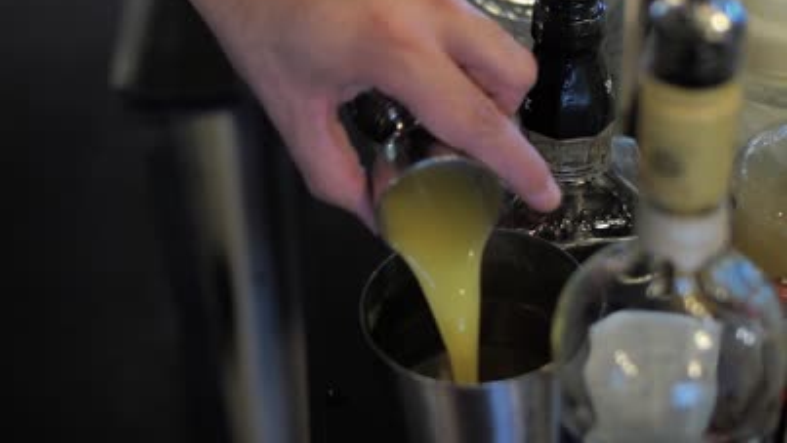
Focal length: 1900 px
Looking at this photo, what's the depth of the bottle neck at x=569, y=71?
~40.2 in.
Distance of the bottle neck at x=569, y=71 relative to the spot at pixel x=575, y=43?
~0.6 in.
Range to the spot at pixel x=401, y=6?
~39.8 in.
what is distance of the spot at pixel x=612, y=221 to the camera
~43.0 in.
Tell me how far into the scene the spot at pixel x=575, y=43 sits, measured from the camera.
~40.2 in.
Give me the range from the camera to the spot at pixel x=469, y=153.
~39.2 in.
